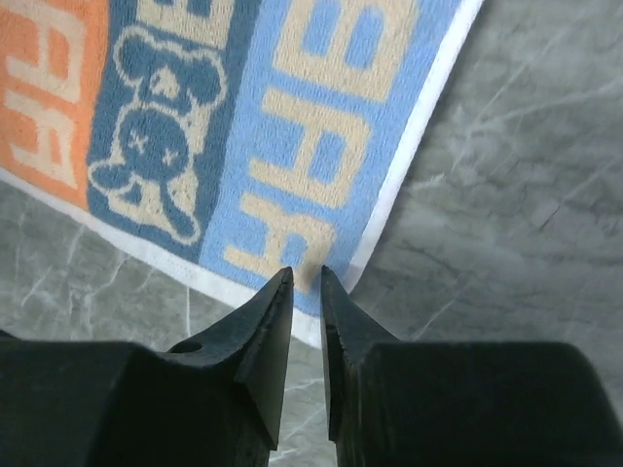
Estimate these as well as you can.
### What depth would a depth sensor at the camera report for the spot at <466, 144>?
13.2 centimetres.

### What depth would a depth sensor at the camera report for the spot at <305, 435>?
20.4 centimetres.

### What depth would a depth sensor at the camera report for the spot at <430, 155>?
13.6 centimetres.

